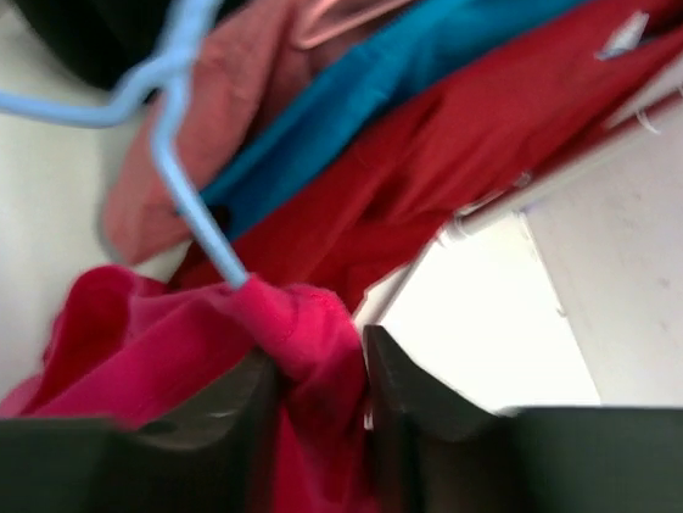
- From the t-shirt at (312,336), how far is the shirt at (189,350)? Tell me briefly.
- Roughly 4.7 centimetres.
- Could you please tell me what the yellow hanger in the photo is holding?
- The hanger is light blue, not yellow.
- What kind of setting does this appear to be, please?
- A clothes rack or closet area
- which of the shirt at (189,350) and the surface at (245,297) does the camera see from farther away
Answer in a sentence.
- The shirt at (189,350) is more distant.
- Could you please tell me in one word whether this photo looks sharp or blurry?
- Blurry
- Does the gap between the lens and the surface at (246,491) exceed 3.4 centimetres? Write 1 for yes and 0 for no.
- 1
